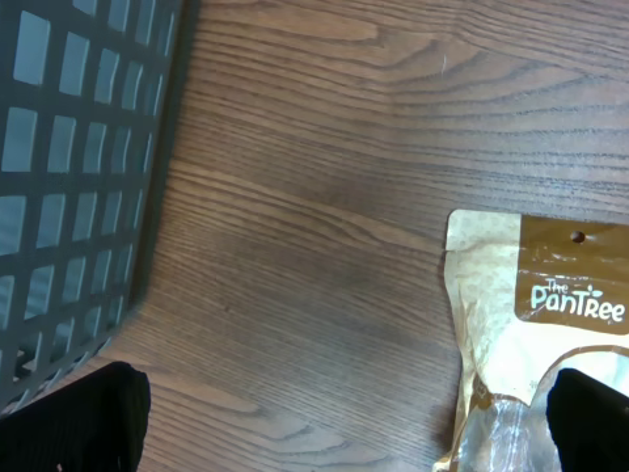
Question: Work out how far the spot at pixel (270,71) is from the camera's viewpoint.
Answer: around 29.6 centimeters

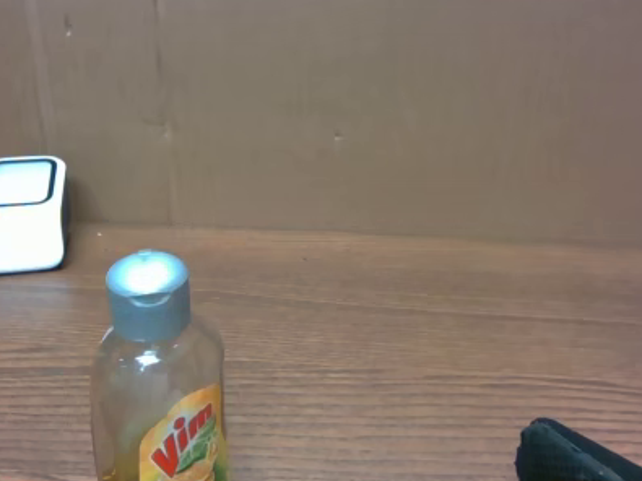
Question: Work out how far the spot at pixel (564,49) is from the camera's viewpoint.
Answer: around 55.4 centimeters

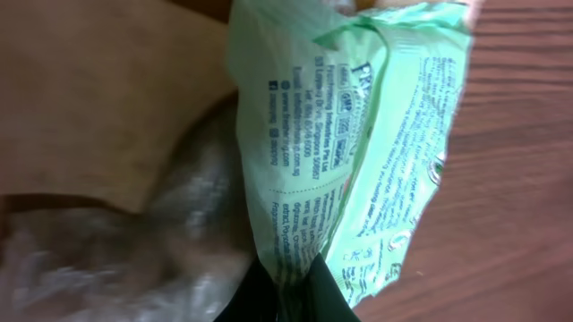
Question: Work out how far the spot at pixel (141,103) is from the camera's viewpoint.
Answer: around 9.1 centimeters

